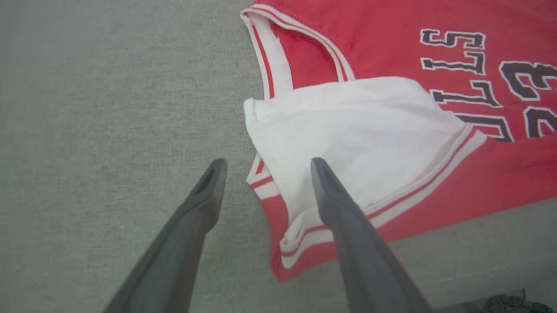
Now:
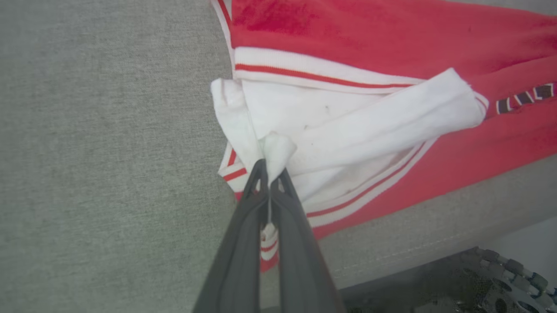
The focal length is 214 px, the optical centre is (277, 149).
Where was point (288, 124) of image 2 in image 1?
[313, 138]
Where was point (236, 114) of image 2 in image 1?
[266, 128]
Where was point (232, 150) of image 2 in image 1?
[260, 160]
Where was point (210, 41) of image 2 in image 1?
[247, 67]
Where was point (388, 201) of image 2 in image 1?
[413, 220]
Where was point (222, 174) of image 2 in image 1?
[249, 182]
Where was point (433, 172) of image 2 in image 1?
[461, 194]
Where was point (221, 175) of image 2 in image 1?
[249, 183]
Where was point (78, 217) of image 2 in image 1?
[117, 211]
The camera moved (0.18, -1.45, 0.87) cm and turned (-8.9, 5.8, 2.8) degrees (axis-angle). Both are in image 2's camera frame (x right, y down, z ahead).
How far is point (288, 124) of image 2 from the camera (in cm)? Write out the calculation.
In image 1: (313, 138)
Lens distortion: small
Corrected for the turn = (313, 138) rotated by (8.9, -5.8, -2.8) degrees = (290, 103)
Disparity in y = 103 - 124 = -21 px
Pixels from centre = 103 - 149 = -46 px
Depth = (focal length · move down - pixels from centre · move ahead) / disparity = (214 · (-1.45) - (-46) · 0.87) / (-21) = (-310.3 - (-40.02)) / (-21) = -270.28 / (-21) = 12.9 cm
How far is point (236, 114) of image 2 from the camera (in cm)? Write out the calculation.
In image 1: (266, 128)
Lens distortion: small
Corrected for the turn = (266, 128) rotated by (8.9, -5.8, -2.8) degrees = (242, 94)
Disparity in y = 94 - 114 = -20 px
Pixels from centre = 94 - 149 = -55 px
Depth = (focal length · move down - pixels from centre · move ahead) / disparity = (214 · (-1.45) - (-55) · 0.87) / (-20) = (-310.3 - (-47.85)) / (-20) = -262.45 / (-20) = 13.1 cm
